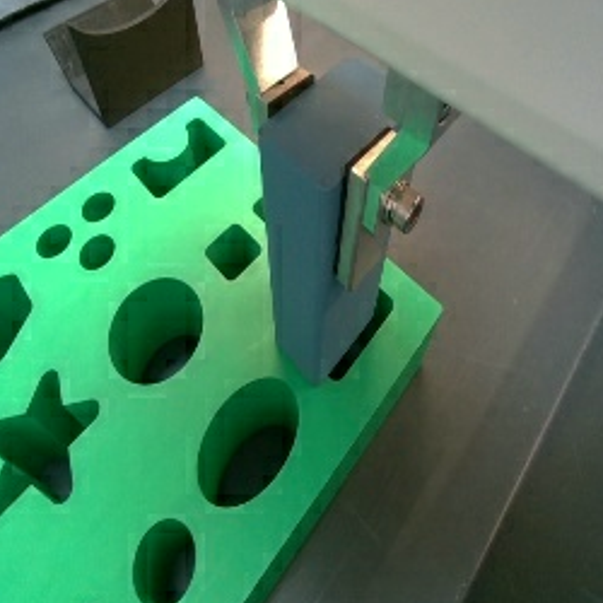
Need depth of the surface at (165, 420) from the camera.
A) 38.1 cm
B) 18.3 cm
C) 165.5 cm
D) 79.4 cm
B

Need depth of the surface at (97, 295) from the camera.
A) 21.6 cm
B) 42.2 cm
A

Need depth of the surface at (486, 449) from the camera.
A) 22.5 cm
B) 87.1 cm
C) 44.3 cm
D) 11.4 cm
A

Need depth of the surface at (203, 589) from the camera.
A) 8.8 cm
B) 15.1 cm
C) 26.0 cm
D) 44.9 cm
B

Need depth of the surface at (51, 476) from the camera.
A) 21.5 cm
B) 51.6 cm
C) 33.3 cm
A

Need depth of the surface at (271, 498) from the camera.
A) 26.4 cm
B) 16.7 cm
B

